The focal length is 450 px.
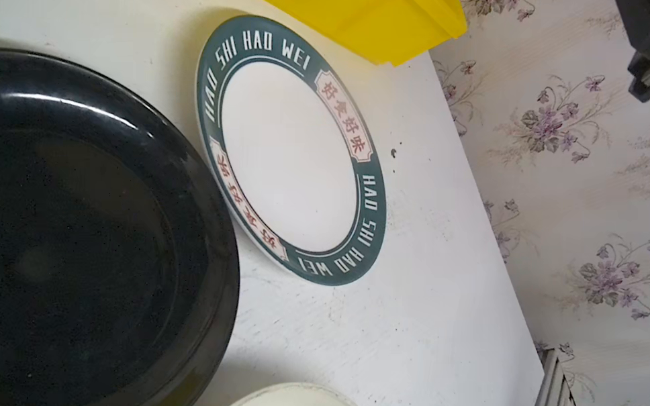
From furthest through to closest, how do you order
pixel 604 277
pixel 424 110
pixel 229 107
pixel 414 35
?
pixel 604 277, pixel 424 110, pixel 414 35, pixel 229 107

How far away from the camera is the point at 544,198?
67.1 cm

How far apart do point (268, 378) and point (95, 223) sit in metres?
0.12

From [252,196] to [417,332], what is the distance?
0.19m

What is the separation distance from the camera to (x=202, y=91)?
25.5 centimetres

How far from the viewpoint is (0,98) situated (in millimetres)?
180

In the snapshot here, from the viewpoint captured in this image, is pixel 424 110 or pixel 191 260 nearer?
pixel 191 260

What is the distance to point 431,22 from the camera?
41.7cm

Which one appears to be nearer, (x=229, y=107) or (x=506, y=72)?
(x=229, y=107)

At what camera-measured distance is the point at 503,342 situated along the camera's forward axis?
0.53 metres

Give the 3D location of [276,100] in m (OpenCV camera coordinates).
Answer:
(-0.032, -0.066, 0.324)

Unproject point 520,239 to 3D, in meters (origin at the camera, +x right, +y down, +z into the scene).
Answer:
(0.315, 0.055, 0.700)

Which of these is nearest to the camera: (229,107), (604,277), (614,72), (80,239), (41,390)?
(41,390)

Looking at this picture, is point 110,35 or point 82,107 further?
point 110,35

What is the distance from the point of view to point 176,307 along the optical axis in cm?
21.3

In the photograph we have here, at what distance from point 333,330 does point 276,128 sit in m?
0.13

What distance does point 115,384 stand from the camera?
0.18 meters

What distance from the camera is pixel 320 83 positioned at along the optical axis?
1.202 ft

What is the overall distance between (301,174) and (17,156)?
0.561ft

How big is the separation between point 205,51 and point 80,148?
0.309ft

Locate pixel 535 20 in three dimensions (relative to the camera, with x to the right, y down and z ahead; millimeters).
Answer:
(307, -247, 643)

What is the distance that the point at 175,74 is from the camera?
269 mm
